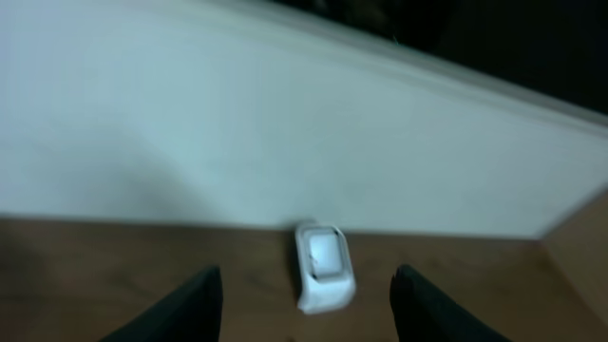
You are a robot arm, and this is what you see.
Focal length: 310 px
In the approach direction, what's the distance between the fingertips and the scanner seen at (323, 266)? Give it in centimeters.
31.7 cm.
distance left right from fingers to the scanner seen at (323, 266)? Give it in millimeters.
28 mm to the right.
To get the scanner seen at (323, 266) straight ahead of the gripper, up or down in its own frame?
Down.
